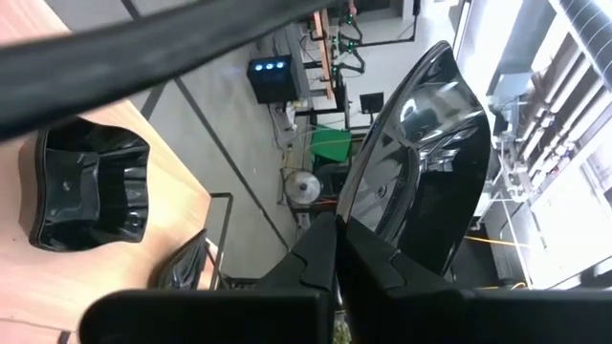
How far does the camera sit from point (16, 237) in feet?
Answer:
Roughly 0.6 ft from the viewpoint.
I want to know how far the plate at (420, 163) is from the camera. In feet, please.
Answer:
Somewhere near 0.4 ft.
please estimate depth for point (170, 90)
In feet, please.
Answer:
Looks like 6.9 ft.
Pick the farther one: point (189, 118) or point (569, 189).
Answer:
Looks like point (569, 189).
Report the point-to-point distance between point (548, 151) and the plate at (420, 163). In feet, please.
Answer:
approx 13.0 ft
